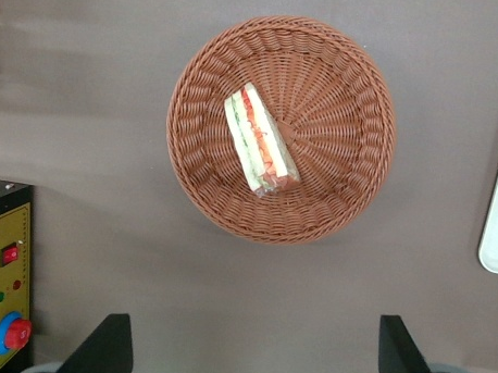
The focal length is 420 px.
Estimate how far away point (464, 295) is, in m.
0.653
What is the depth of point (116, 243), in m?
0.638
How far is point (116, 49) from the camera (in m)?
0.573
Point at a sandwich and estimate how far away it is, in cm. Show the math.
Location: (269, 166)
Edge pixels: (235, 148), (277, 131)
Span in pixels = sqrt((277 - 235)**2 + (148 - 131)**2) = 45 px
Physical span ~ 5.5 cm
Distance from the camera = focal length * physical span / span in pixels = 420 * 5.5 / 45 = 51.3 cm
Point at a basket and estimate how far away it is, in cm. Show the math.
Location: (324, 92)
Edge pixels: (166, 129), (394, 129)
Span in pixels = 394 - 166 = 228 px
Physical span ~ 29.1 cm
Distance from the camera = focal length * physical span / span in pixels = 420 * 29.1 / 228 = 53.6 cm
